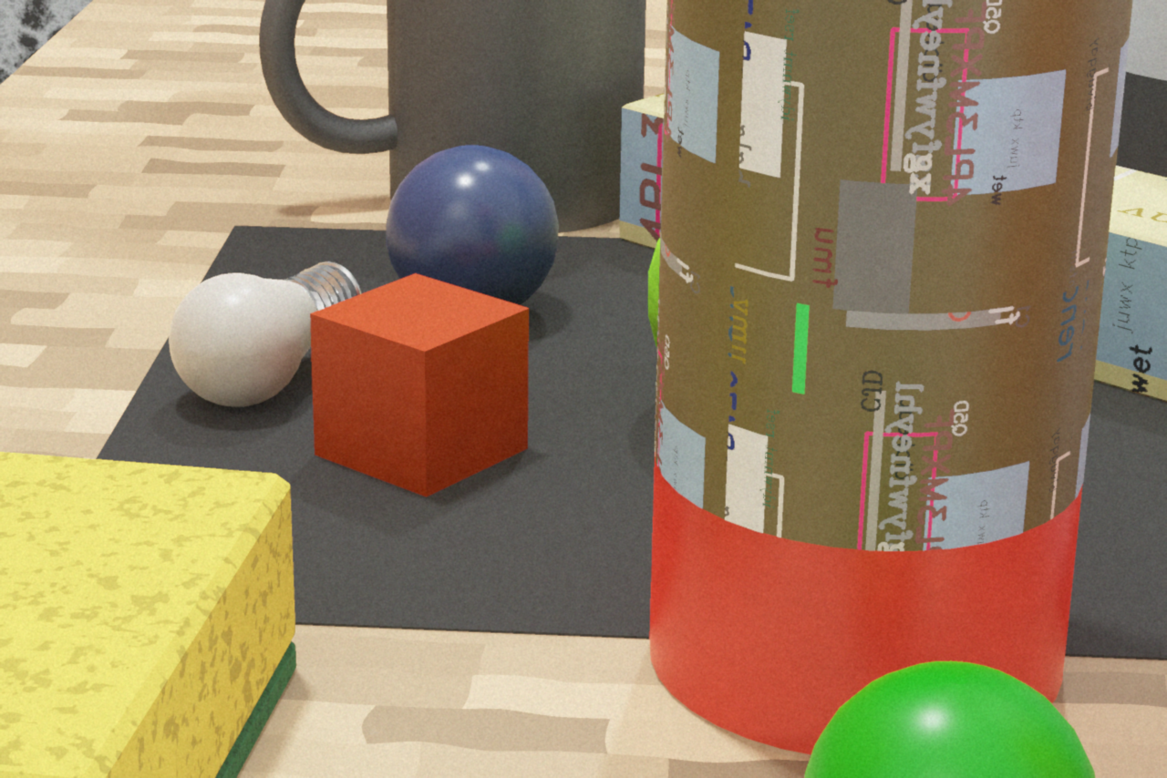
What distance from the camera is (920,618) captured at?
405 millimetres

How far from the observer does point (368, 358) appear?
0.51 m

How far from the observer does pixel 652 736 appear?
1.386 feet

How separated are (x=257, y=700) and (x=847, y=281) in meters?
0.12

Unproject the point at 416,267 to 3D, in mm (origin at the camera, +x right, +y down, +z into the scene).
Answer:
(-40, -29, 587)

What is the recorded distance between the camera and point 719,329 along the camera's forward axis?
39.9 cm

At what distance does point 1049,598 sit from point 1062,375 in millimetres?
43

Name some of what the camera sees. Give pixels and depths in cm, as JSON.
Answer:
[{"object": "cube", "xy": [419, 383], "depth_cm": 50.1}]

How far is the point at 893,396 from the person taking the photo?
1.275ft

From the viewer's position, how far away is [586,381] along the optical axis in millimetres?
569

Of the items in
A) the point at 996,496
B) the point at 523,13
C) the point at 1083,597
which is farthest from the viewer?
the point at 523,13

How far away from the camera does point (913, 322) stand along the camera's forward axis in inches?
15.11

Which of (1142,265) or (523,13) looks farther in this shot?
(523,13)

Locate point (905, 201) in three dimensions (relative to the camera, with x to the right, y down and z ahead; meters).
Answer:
(0.050, -0.029, 0.376)

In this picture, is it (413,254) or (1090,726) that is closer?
(1090,726)

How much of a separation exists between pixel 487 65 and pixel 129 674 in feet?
1.04

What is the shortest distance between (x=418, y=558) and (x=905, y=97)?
160 mm

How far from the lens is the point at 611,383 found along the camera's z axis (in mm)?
569
